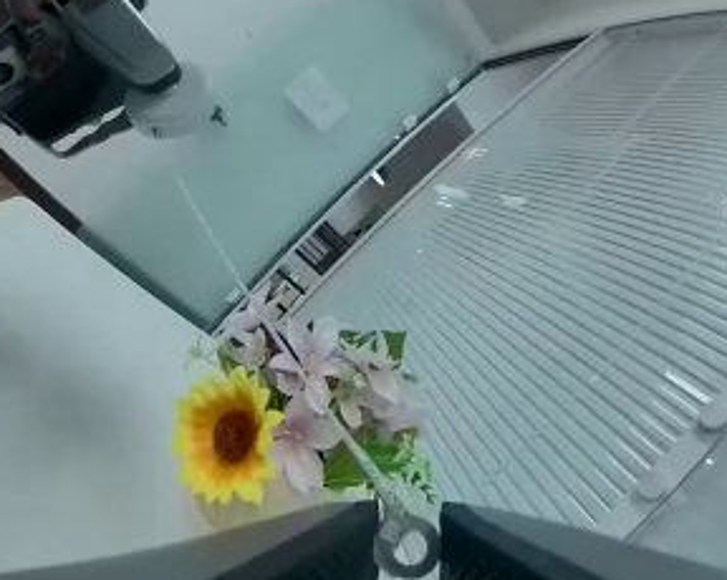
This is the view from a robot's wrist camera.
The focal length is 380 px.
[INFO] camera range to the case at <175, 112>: 26 centimetres.
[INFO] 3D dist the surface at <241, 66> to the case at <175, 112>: 183 centimetres.
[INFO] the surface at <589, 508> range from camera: 34 centimetres.
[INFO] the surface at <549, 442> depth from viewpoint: 44 centimetres.
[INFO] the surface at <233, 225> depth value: 201 centimetres.
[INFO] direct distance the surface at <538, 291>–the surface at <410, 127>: 163 centimetres.
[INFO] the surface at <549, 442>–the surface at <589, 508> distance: 11 centimetres.
